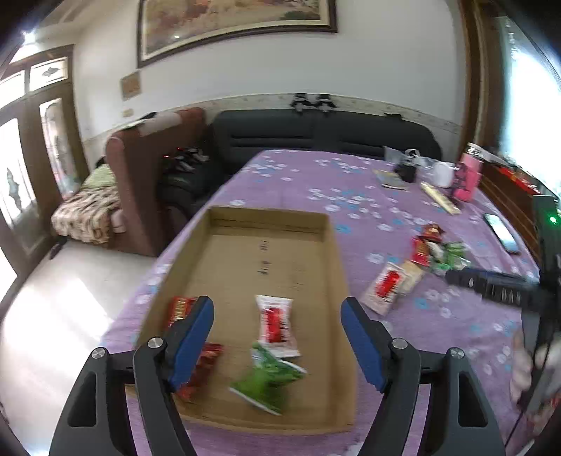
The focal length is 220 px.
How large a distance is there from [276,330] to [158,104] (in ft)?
7.60

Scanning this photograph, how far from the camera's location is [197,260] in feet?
0.98

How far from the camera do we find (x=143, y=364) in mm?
57

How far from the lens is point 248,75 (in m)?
1.37

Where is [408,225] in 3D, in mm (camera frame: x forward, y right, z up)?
(374, 264, 33)

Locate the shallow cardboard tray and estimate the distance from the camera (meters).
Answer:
(338, 280), 0.250 meters

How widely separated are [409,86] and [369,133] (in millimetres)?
644

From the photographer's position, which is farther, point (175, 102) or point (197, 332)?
point (175, 102)

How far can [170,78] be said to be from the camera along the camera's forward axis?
1.40 meters

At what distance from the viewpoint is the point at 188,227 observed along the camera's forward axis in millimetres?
377

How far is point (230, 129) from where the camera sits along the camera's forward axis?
1459 millimetres

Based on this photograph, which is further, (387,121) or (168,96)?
(168,96)

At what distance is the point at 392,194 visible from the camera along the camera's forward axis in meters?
0.48

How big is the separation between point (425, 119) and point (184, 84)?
213.3cm

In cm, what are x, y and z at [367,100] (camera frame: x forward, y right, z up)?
(132.6, 71.8, 112.5)

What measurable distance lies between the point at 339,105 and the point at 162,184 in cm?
143.2

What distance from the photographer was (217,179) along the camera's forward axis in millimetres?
1421

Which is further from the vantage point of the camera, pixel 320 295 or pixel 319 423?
pixel 320 295
